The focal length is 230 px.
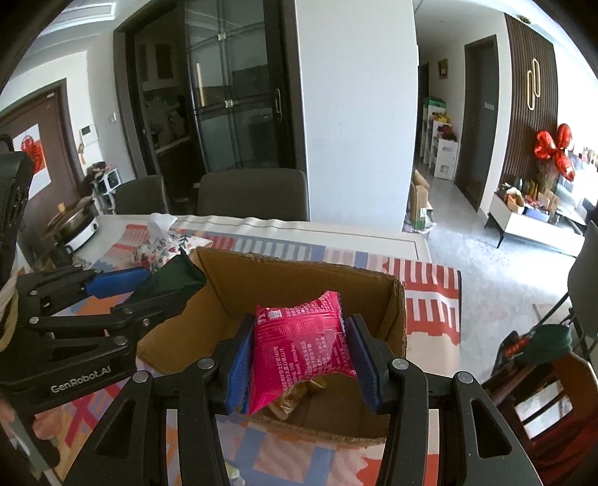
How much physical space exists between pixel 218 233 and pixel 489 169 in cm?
253.3

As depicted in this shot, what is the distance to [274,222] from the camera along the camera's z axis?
22.68 inches

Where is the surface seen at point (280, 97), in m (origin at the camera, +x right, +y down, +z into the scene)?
(-0.125, -0.908, 1.077)

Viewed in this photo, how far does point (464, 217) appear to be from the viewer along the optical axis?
1931 mm

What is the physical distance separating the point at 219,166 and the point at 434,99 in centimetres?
349.0

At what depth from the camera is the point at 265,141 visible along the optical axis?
1.297 m

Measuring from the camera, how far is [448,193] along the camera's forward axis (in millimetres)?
2368

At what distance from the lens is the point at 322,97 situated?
959 millimetres

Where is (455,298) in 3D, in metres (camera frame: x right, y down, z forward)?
(0.287, 0.076, 0.359)

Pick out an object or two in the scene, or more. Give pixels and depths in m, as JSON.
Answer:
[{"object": "gold wrapper", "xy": [295, 396], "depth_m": 0.240}]

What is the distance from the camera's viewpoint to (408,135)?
981mm

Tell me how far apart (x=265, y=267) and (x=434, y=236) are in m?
1.872

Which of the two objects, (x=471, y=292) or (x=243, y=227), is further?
(x=471, y=292)

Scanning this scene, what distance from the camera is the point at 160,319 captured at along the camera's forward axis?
4.50 inches

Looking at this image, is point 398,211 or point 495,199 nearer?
point 398,211

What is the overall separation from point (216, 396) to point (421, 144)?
4228mm

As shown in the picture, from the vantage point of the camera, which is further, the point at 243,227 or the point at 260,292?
the point at 243,227

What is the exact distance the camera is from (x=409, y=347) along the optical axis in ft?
0.954
